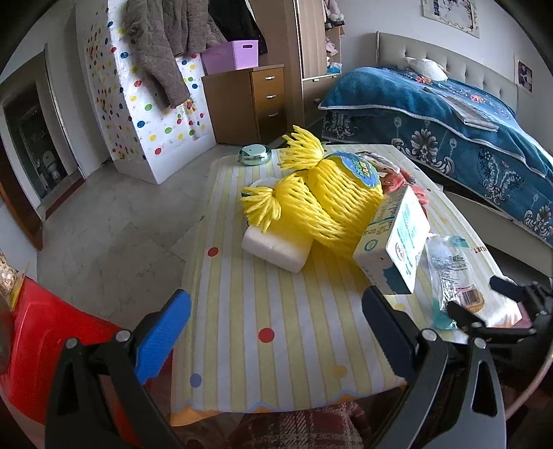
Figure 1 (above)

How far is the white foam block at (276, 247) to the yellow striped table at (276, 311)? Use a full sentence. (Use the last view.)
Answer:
The straight-line distance between the white foam block at (276, 247) and the yellow striped table at (276, 311) is 6.5 centimetres.
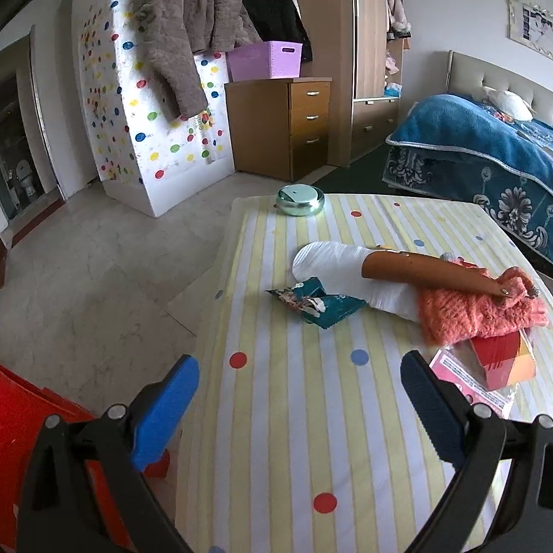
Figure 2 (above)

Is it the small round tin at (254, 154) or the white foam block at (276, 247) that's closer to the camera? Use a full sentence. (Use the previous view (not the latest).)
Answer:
In the depth comparison of the small round tin at (254, 154) and the white foam block at (276, 247), the closer one is the white foam block.
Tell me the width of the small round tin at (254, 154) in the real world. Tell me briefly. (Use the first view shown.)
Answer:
The small round tin at (254, 154) is roughly 6.4 centimetres across.
